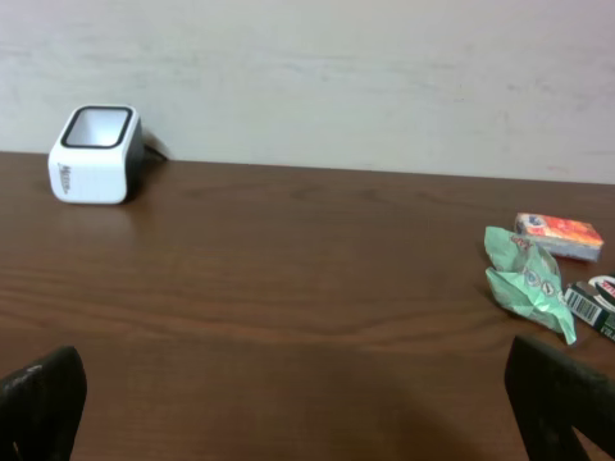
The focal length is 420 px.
<question>Please report the left/right offset of the green packet from the gripper.</question>
<answer>Right: 209 mm.</answer>
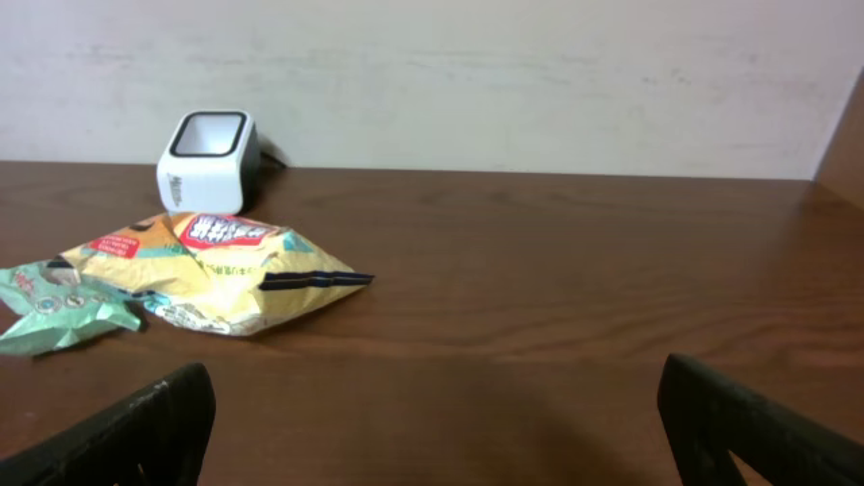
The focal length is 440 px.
<question>Please report the left/right offset of the teal wrapper from the gripper.</question>
<answer>Left: 259 mm.</answer>
